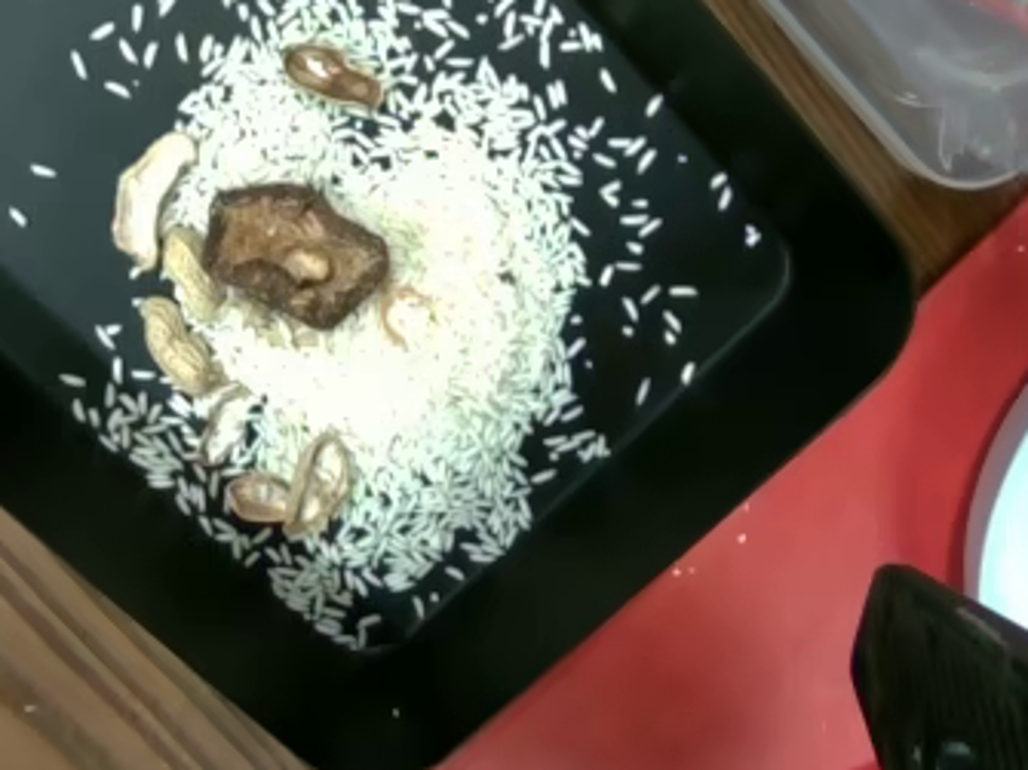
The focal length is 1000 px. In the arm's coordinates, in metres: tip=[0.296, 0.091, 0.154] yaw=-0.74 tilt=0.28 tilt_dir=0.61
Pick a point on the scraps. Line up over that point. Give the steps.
Scraps: at (293, 250)
Spot straight below the gripper: (342, 308)
Error right in the image ≈ -0.011 m
Error up in the image ≈ 0.012 m
Image right, in the arm's axes = (cos(yaw), sin(yaw)) = (cos(-0.74), sin(-0.74)) = (0.738, -0.674)
Image up, in the arm's axes = (-sin(yaw), cos(yaw)) = (0.674, 0.738)
Move = error right · image right + error up · image up = -0.011 · (0.738, -0.674) + 0.012 · (0.674, 0.738) = (0.000, 0.016) m
Target = tip + move = (0.296, 0.091) + (0.000, 0.016) = (0.296, 0.107) m
Length of the move = √(0.000² + 0.016²) = 0.016 m
Lined up before the move (within 0.02 m)? 0.016 < 0.02, so yes
